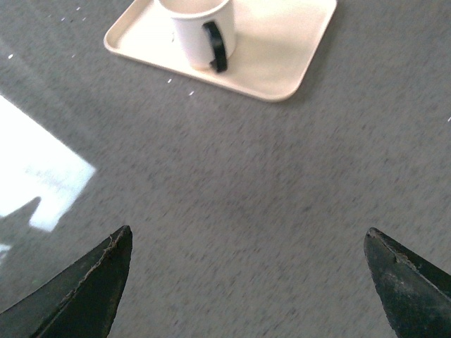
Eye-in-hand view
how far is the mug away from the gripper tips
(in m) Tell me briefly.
Straight-line range from the fingertips to the mug: 0.277 m.

